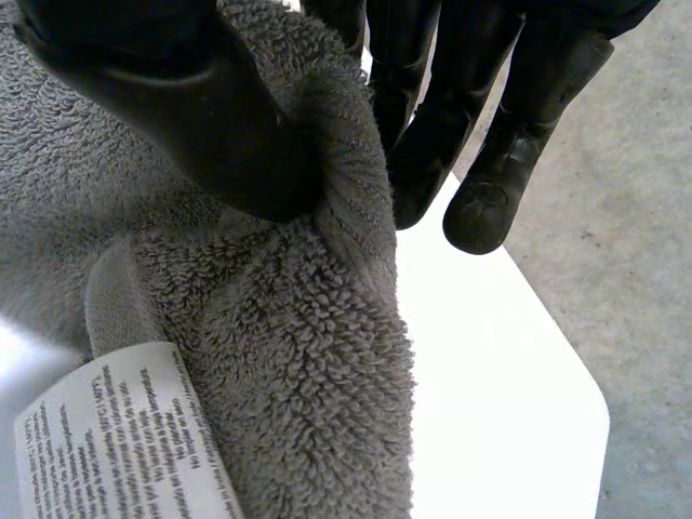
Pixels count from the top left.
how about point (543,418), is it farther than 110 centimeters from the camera no
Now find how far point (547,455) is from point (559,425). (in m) 0.058
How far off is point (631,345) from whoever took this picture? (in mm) 587
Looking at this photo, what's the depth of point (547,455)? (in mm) 465
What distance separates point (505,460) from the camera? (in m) 0.419
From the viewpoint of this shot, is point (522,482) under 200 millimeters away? no
